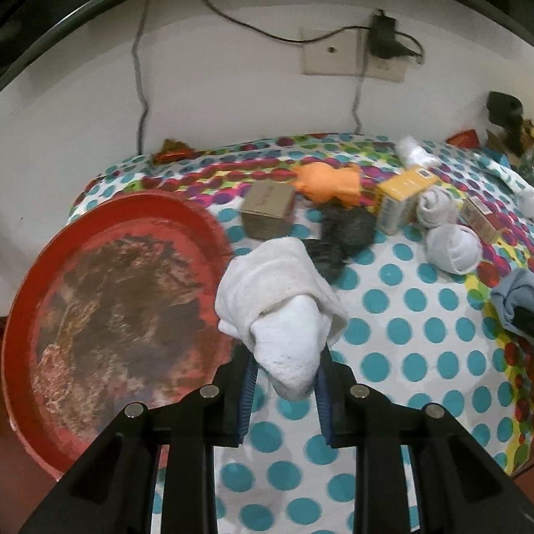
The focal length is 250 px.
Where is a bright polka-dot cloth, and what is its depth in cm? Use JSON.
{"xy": [424, 336], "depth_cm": 18.8}
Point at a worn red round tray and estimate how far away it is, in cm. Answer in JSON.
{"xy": [113, 319], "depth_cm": 21.1}
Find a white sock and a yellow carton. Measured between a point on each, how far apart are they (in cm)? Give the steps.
White sock: pixel (291, 334), depth ≈ 9.4 cm
Yellow carton: pixel (396, 195), depth ≈ 21.3 cm
Difference across the image ≈ 14.3 cm
Depth difference = 21.3 − 9.4 = 11.9 cm
Straight-line distance = √(difference across the image² + depth difference²) = √(14.3² + 11.9²) = 18.6 cm
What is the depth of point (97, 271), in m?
0.247
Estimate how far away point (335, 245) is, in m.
0.211
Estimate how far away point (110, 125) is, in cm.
29.6
